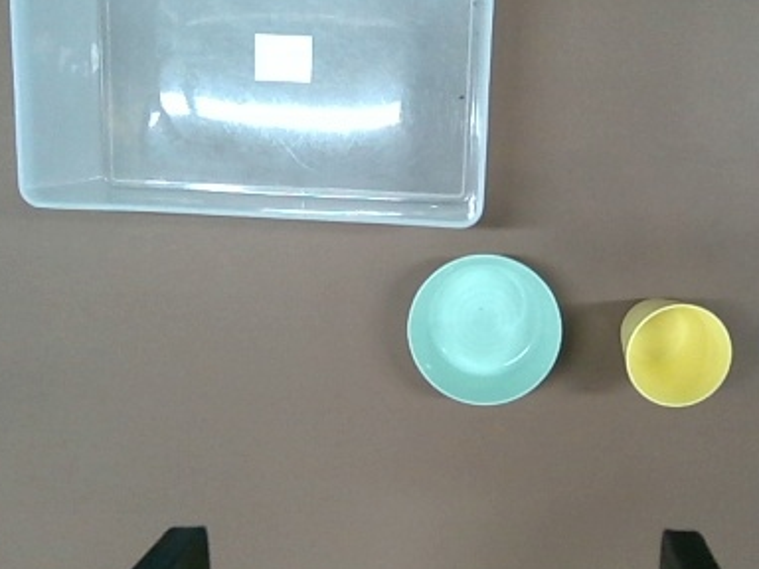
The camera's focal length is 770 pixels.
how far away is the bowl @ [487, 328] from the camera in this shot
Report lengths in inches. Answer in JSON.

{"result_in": 25.1}

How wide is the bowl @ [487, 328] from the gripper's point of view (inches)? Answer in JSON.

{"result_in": 5.0}

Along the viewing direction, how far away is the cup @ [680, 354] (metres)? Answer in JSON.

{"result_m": 0.586}

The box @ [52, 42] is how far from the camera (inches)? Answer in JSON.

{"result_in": 21.6}

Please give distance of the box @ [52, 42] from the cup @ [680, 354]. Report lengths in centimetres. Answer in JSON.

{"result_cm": 51.6}

